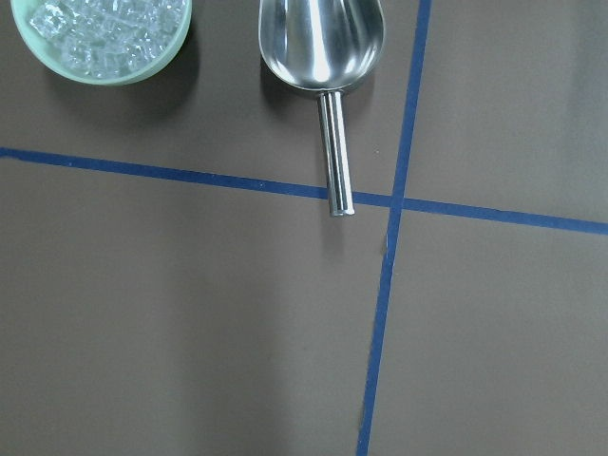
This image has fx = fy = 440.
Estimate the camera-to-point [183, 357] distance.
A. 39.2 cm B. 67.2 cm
A
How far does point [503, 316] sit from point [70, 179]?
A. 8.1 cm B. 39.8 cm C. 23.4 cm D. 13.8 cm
B
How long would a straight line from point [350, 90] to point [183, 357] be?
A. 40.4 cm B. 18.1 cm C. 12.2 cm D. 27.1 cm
D
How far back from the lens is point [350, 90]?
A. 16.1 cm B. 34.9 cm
B
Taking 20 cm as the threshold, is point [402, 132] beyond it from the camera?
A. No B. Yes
B
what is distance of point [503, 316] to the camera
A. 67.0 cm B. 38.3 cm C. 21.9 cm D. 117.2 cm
B
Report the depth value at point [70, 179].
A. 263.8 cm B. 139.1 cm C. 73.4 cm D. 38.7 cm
D
